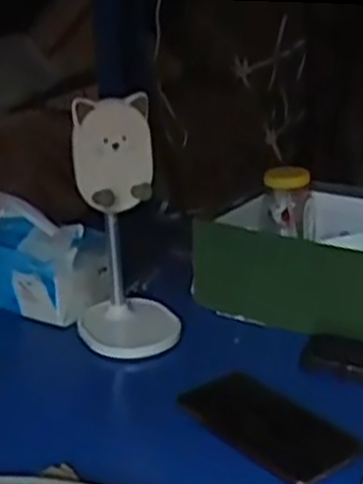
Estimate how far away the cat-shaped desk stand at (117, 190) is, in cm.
80.3
